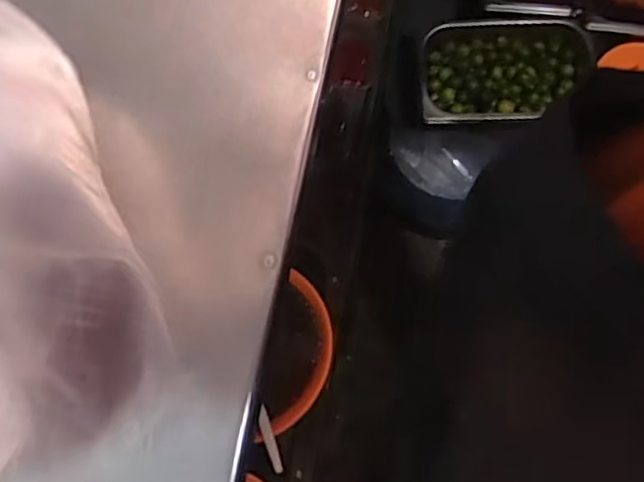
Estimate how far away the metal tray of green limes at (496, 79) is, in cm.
99.0
